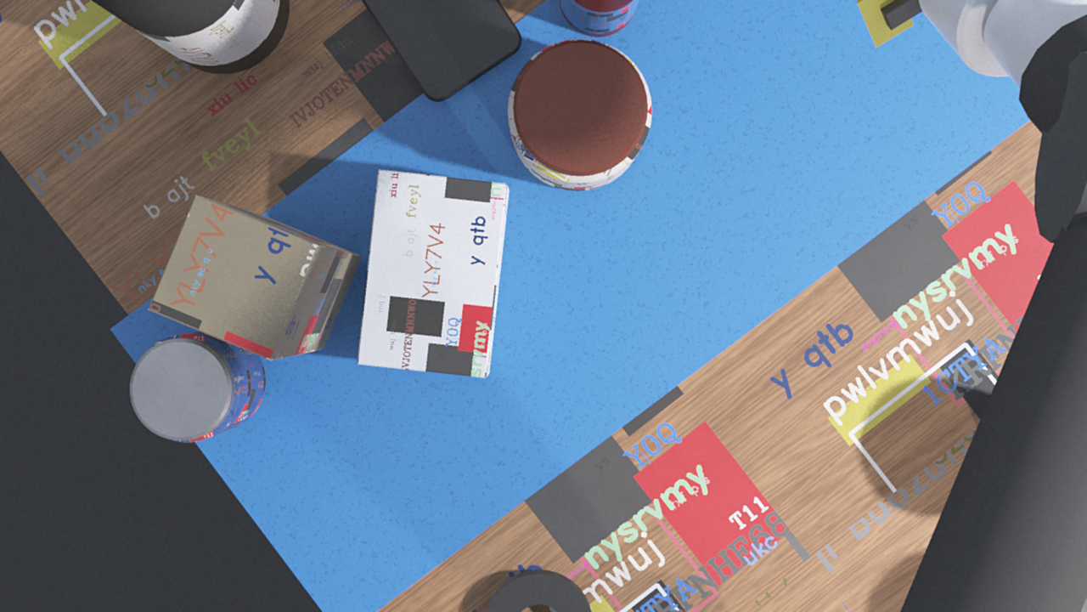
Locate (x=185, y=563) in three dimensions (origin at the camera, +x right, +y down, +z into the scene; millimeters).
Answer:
(-418, 301, 1957)

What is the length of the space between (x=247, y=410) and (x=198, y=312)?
17.9cm

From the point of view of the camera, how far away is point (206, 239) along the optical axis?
88.4cm

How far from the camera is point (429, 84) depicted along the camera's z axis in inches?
42.89

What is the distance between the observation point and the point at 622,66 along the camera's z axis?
0.996m

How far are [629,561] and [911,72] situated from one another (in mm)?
370

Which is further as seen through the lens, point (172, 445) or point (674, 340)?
point (172, 445)

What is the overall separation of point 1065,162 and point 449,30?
0.491m

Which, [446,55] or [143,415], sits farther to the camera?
[446,55]

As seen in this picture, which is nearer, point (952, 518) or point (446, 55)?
point (952, 518)

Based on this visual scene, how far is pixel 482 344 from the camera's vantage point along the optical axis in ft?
3.382

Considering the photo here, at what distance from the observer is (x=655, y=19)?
1097 mm

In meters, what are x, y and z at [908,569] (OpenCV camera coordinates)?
(0.239, 0.173, 1.100)

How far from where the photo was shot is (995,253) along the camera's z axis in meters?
1.099

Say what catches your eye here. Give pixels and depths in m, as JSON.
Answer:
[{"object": "jar", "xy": [579, 114], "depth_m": 0.996}]

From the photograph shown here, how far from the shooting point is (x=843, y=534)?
110.0cm

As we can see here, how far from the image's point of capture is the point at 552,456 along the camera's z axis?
3.604ft

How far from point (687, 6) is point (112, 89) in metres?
0.381
